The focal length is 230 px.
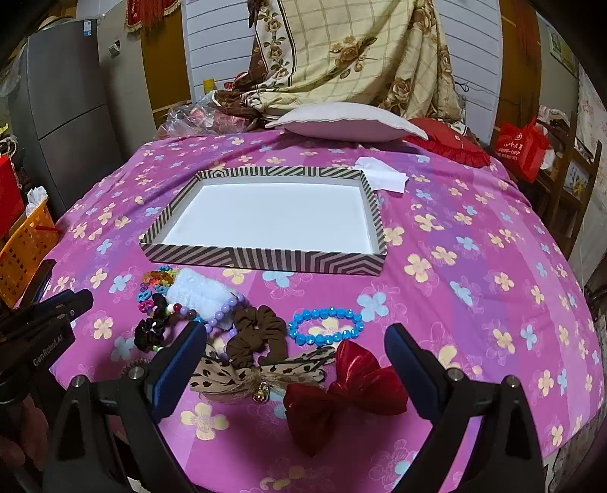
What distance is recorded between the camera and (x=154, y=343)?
0.661 ft

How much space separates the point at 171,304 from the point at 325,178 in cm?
34.1

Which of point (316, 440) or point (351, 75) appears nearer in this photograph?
point (316, 440)

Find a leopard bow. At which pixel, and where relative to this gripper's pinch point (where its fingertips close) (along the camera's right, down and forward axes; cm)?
[257,374], offset (-3.1, 6.1, 5.0)

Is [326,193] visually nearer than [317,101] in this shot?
Yes

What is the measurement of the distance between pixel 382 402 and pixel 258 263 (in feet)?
0.661

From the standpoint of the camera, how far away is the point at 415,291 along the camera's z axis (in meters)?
0.246

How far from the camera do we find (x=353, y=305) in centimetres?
24.5

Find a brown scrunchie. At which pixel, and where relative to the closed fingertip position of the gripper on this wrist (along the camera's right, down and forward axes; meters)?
[257,333], offset (-0.034, 0.032, 0.076)

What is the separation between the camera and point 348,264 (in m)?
0.260

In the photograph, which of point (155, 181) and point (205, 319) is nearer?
point (205, 319)

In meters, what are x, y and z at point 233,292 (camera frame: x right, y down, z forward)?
(-0.059, 0.033, 0.225)

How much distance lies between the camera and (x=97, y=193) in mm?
525

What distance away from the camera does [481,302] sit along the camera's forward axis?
226mm

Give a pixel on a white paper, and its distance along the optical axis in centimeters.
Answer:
(382,174), 41.7 centimeters

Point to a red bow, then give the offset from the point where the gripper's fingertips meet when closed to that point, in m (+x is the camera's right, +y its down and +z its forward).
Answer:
[345, 390], offset (0.041, 0.069, 0.033)

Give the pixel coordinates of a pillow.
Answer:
(349, 123)

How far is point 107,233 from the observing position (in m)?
0.365

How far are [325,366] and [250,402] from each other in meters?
0.076

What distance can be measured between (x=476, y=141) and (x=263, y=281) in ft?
3.794

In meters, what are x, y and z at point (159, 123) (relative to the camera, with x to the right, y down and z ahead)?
(-0.878, -0.894, 1.155)

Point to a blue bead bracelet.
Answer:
[324, 327]

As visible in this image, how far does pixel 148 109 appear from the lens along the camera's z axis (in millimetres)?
1097
